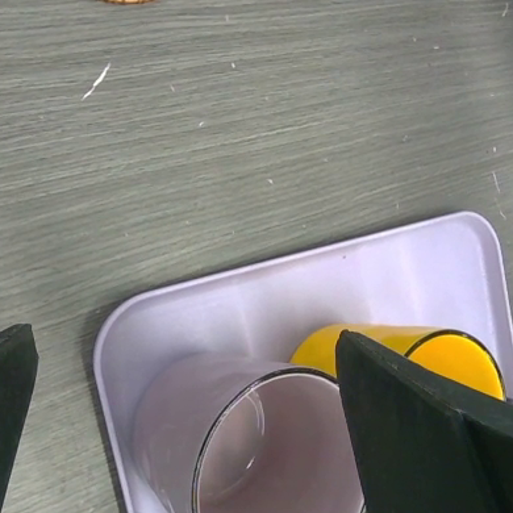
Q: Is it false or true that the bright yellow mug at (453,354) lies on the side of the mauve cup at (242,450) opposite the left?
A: true
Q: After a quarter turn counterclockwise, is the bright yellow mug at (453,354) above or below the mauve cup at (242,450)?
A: above
